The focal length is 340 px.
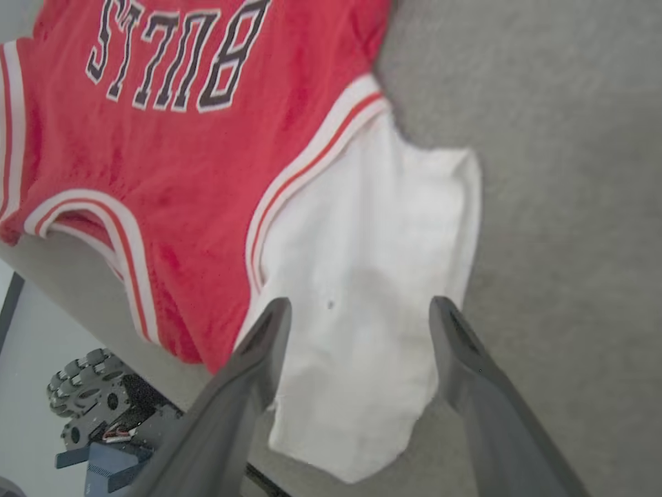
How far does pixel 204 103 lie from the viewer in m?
0.188

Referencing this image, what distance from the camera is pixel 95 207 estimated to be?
0.717 ft

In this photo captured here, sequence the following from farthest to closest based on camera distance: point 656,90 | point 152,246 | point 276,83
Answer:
point 152,246
point 276,83
point 656,90

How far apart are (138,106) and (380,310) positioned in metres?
0.198

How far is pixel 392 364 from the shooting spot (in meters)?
0.138

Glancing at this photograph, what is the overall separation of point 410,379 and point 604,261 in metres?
0.085

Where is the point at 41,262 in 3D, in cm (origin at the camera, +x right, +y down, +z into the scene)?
(-23.0, 1.1, 27.6)

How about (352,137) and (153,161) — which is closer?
(352,137)

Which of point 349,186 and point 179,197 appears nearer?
point 349,186

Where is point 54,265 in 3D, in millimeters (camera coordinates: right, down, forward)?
(-211, 13, 266)

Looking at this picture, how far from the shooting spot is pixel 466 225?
0.435ft

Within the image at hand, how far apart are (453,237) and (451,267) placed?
0.012 m

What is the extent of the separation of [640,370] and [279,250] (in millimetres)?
146

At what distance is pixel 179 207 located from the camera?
0.635ft

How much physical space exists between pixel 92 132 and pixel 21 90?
99 mm

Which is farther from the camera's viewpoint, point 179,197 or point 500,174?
point 179,197

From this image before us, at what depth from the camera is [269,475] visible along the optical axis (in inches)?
7.15

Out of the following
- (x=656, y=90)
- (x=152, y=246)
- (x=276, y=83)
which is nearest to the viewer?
(x=656, y=90)

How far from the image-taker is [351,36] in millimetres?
144

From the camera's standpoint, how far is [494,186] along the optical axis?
0.439 feet

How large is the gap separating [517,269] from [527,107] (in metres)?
0.065

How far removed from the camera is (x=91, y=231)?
23.0cm

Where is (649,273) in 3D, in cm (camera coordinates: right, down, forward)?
(11.2, 0.9, 11.0)
